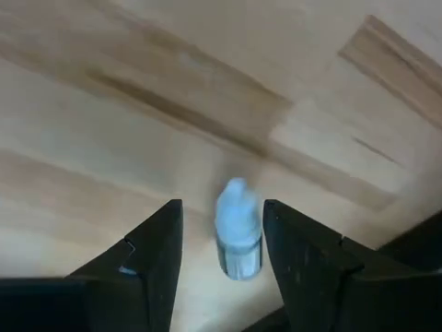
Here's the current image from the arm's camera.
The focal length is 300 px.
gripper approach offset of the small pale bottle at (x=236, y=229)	5 mm
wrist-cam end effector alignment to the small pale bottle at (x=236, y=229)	right 3 mm / down 9 mm
